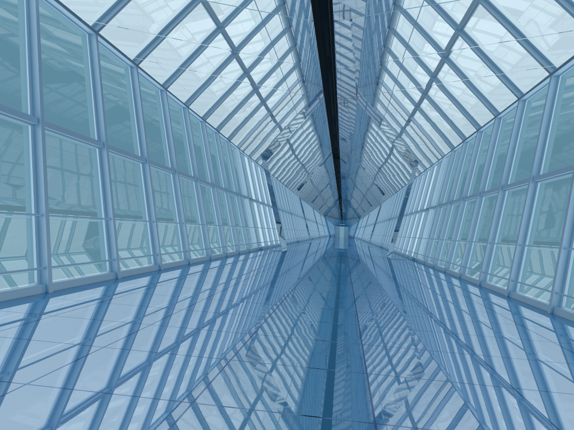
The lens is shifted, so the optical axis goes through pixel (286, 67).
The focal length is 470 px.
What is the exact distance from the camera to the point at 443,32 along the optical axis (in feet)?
23.3

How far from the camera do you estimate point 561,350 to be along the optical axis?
4.63 meters

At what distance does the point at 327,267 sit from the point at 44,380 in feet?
37.9

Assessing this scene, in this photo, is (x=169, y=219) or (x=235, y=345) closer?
(x=235, y=345)

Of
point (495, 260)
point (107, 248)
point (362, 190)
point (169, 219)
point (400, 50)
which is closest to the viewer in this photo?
point (400, 50)

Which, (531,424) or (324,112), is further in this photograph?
(324,112)

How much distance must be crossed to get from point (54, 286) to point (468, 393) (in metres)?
5.36

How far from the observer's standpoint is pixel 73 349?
3.59 metres

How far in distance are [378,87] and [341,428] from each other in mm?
7298

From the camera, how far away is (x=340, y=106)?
10.4 meters

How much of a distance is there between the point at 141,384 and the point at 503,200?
1052 centimetres

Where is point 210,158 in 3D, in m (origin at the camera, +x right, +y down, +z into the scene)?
(-2.68, 3.20, 16.59)

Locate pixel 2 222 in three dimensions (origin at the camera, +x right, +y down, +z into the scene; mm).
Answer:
(-21577, 11791, 35997)

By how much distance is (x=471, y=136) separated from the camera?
1677cm

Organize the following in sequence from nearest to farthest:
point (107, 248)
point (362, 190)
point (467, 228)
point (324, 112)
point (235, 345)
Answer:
point (235, 345)
point (107, 248)
point (324, 112)
point (467, 228)
point (362, 190)

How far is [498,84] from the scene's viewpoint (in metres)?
10.5

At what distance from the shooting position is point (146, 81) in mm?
37400

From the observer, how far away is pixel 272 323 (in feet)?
16.4

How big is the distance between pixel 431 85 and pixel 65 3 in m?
7.16

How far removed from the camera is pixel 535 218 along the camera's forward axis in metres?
25.1

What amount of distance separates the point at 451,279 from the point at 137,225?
21715 mm

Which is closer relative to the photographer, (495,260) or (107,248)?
(107,248)

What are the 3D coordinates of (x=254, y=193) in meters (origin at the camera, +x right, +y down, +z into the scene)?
(-1.52, 5.97, 22.42)
